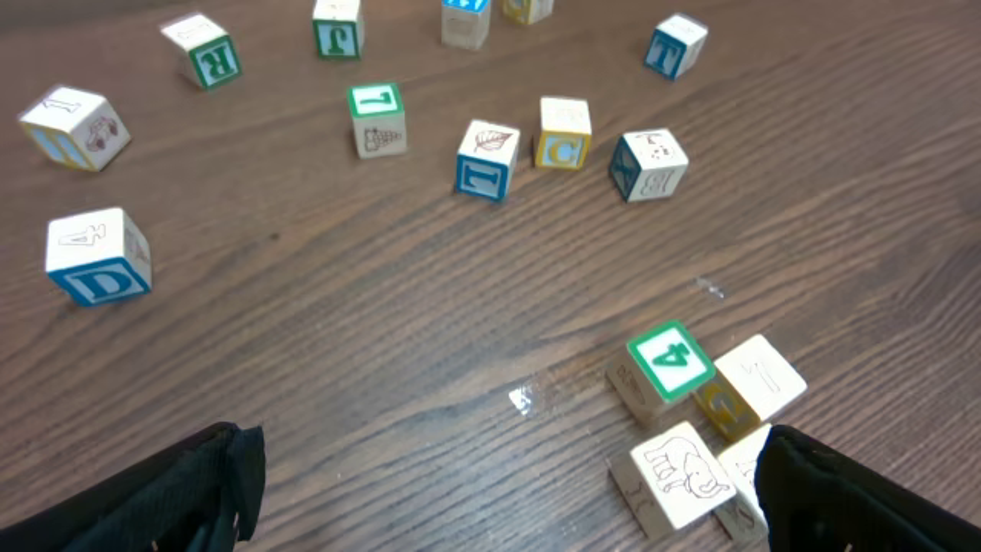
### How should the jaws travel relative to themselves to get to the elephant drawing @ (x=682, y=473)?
right 72 mm, then down 75 mm, then forward 64 mm

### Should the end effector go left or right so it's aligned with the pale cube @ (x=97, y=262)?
left

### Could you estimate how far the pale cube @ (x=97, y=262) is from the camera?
roughly 216 mm

